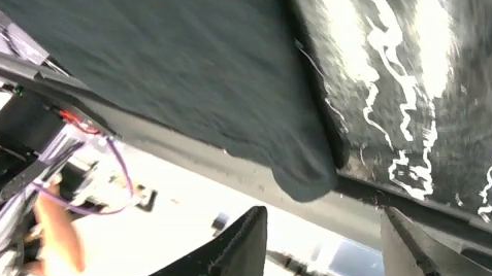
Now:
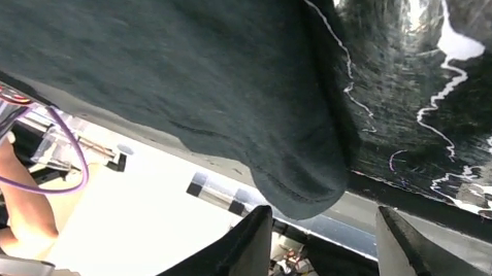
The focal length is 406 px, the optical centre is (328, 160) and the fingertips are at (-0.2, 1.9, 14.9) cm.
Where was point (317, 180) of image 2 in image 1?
[314, 167]
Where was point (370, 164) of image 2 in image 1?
[351, 160]
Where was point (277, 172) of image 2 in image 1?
[289, 164]
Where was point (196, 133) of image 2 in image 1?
[237, 141]
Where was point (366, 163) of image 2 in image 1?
[348, 160]
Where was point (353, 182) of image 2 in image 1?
[343, 183]
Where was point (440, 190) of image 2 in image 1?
[395, 178]
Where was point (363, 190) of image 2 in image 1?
[351, 189]
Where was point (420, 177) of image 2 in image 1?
[381, 168]
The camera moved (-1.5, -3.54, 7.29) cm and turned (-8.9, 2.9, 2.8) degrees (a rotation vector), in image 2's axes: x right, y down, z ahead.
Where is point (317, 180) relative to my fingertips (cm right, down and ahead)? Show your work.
In image 1: (314, 167)
Lens distortion: small
Corrected for the turn = (314, 167) rotated by (8.9, -2.9, -2.8) degrees = (292, 105)
Disparity in y = 105 − 180 = -75 px
Pixels from centre = 105 − 160 = -55 px
Depth = (focal length × move down − pixels from centre × move ahead) / disparity = (406 × (-3.54) − (-55) × 7.29) / (-75) = (-1437.24 − (-400.95)) / (-75) = -1036.29 / (-75) = 13.8 cm
Right of the camera = (x − centre x) × depth / focal length = (317 − 328) × 13.8 / 406 = -0.4 cm
Down from the camera = (y − centre y) × depth / focal length = (180 − 160) × 13.8 / 406 = 0.7 cm
From the fingertips = (right, down, depth) − fingertips = (-0.4, 0.7, 13.8) − (-0.2, 1.9, 14.9) = (-0.2, -1.2, -1.1) cm
Between the fingers? maybe
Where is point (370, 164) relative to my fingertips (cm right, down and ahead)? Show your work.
In image 1: (351, 160)
Lens distortion: small
Corrected for the turn = (351, 160) rotated by (8.9, -2.9, -2.8) degrees = (329, 96)
Disparity in y = 96 − 164 = -68 px
Pixels from centre = 96 − 160 = -64 px
Depth = (focal length × move down − pixels from centre × move ahead) / disparity = (406 × (-3.54) − (-64) × 7.29) / (-68) = (-1437.24 − (-466.56)) / (-68) = -970.68 / (-68) = 14.3 cm
Right of the camera = (x − centre x) × depth / focal length = (370 − 328) × 14.3 / 406 = 1.5 cm
Down from the camera = (y − centre y) × depth / focal length = (164 − 160) × 14.3 / 406 = 0.1 cm
From the fingertips = (right, down, depth) − fingertips = (1.5, 0.1, 14.3) − (-0.2, 1.9, 14.9) = (1.7, -1.8, -0.6) cm
Between the fingers? maybe
